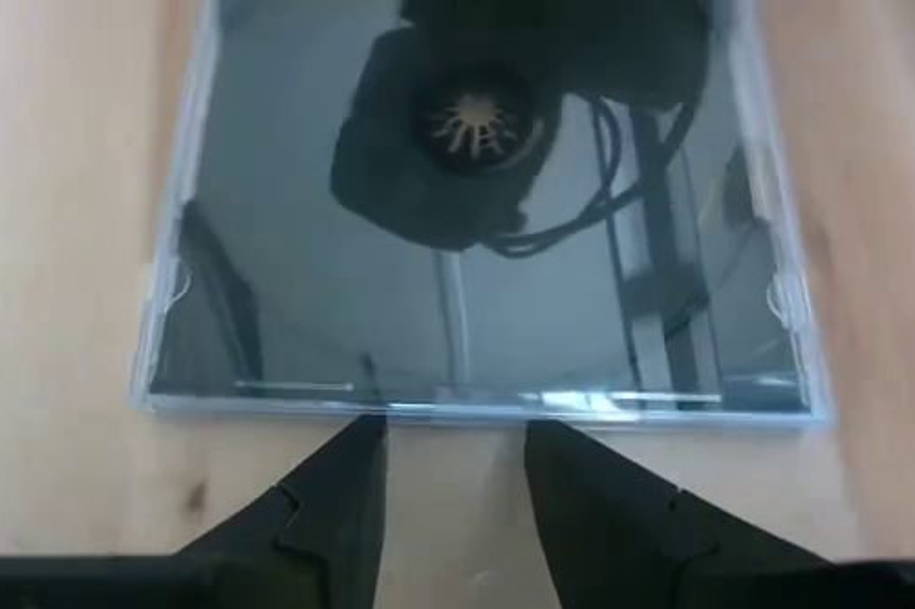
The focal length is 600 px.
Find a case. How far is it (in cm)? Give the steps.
Pixel: (480, 238)
Endpoints: (163, 213), (795, 213)
Apparent span = 795 − 163 = 632 px
Actual span ≈ 14.0 cm
Depth = focal length × actual span / apparent span = 600 × 14.0 / 632 = 13.3 cm
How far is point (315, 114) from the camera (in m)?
0.139
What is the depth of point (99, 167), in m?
0.135
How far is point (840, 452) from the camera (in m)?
0.115
